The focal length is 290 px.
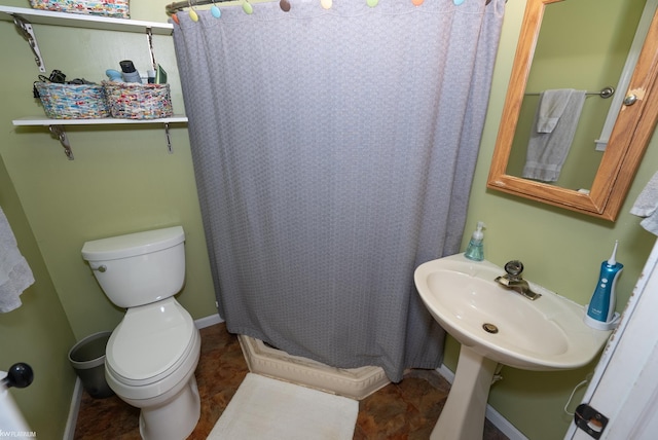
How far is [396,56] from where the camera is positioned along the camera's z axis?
1.06 meters

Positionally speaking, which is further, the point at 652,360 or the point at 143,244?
the point at 143,244

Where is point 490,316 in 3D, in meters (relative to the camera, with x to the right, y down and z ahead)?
(0.65, 0.38, 1.15)

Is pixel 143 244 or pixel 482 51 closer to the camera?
pixel 482 51

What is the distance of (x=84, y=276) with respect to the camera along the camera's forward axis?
1564 mm

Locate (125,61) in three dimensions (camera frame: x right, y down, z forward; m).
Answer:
(-0.89, -0.69, 1.26)

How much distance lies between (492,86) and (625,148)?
1.63ft

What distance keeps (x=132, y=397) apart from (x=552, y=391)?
5.46 feet

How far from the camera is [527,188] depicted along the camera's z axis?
1070 mm

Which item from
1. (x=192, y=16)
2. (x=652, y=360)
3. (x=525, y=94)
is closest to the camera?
(x=652, y=360)

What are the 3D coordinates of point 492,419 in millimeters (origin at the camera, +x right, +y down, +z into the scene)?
(806, 983, 1420)

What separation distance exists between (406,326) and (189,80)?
1.65 m

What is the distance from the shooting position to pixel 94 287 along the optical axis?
1.61 metres

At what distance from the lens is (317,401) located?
5.07 feet

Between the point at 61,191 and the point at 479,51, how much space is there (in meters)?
1.96

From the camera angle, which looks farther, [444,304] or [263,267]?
[263,267]

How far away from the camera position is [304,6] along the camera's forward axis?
3.60 ft

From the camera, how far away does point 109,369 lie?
1196mm

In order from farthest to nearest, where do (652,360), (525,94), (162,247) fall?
1. (162,247)
2. (525,94)
3. (652,360)

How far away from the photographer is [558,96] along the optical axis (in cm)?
97

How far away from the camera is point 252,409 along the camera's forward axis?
4.91 feet

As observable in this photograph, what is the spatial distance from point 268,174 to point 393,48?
0.75m

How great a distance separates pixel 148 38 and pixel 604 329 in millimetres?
2164
